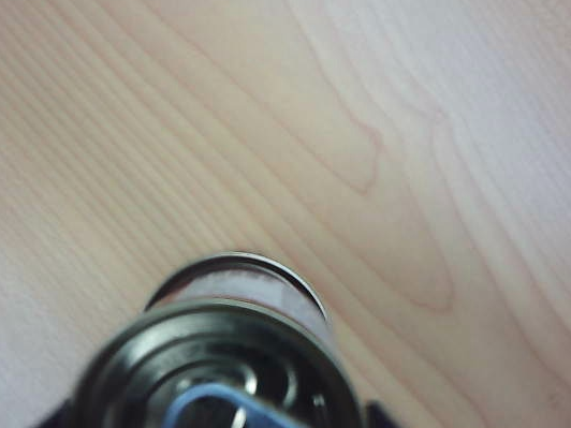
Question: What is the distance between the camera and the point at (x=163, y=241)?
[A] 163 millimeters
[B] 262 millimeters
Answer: A

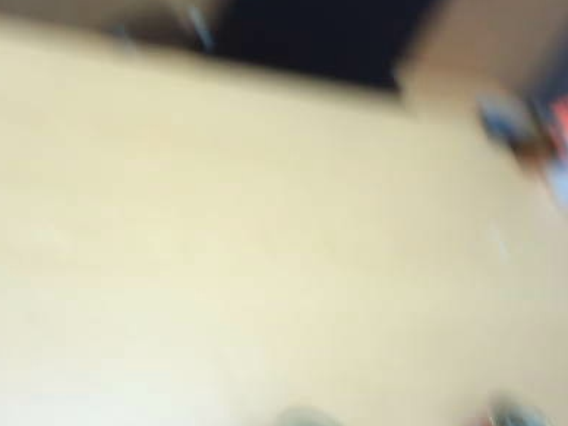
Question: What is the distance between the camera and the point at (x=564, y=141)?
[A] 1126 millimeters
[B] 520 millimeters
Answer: A

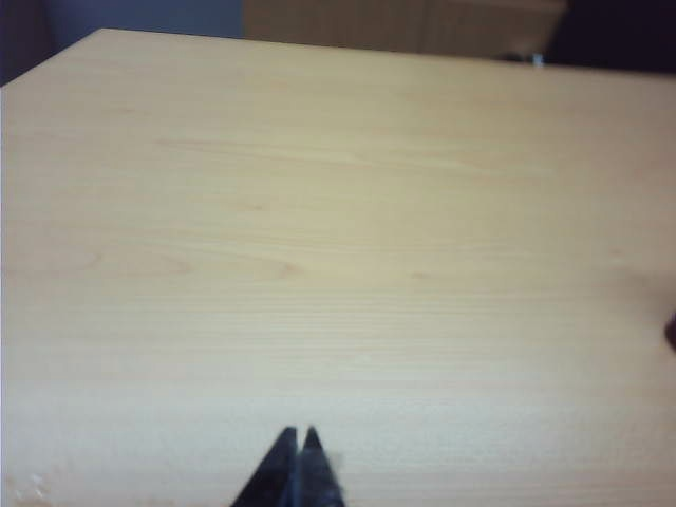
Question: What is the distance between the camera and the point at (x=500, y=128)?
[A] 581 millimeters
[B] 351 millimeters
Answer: A

